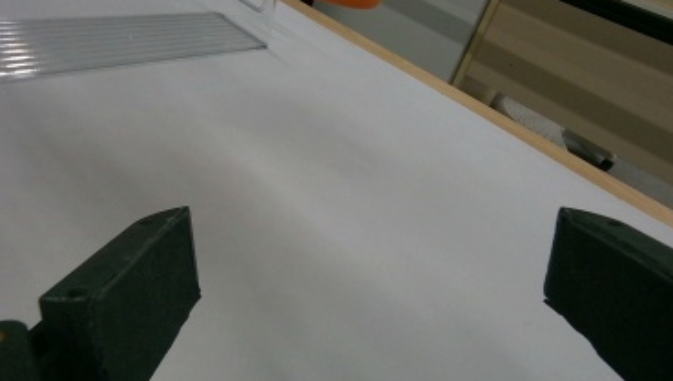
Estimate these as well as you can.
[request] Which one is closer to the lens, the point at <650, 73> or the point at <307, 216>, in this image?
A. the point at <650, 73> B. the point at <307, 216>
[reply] B
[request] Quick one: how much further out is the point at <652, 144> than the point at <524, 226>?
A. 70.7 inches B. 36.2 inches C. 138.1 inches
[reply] B
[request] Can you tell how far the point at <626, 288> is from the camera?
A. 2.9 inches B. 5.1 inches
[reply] A
